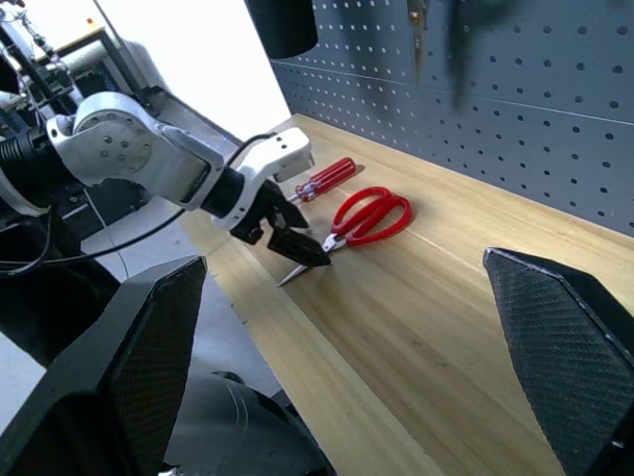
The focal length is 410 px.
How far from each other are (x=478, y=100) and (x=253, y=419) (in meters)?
0.402

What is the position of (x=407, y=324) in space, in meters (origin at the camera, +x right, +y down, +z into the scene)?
(0.076, 0.073, 0.347)

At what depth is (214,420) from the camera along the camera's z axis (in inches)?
15.93

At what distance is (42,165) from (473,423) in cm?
36.6

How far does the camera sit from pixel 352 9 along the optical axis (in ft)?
1.470

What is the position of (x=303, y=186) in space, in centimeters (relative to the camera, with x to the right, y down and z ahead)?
(-1.8, -6.8, 54.8)

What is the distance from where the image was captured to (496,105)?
36.3 cm

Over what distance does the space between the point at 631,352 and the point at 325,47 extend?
0.555 metres

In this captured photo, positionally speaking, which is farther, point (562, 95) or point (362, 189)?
point (362, 189)

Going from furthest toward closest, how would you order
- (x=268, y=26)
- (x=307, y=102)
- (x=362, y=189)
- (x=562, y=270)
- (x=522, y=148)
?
1. (x=307, y=102)
2. (x=362, y=189)
3. (x=268, y=26)
4. (x=522, y=148)
5. (x=562, y=270)

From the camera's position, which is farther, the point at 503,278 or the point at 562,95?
the point at 562,95

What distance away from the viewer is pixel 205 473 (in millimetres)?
424

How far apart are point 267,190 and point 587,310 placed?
1.209ft

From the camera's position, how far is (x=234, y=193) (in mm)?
399

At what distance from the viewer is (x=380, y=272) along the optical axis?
1.325 ft

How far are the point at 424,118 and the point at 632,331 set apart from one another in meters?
0.429

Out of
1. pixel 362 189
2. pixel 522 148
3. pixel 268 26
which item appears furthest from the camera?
pixel 362 189

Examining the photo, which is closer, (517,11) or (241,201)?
(517,11)

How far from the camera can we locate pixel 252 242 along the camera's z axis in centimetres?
44.5

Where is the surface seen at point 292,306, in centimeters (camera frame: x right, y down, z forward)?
(-2.5, 7.0, 41.9)

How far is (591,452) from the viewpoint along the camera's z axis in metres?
0.066

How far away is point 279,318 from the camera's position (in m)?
0.411

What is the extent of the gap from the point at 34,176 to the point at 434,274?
1.123 ft
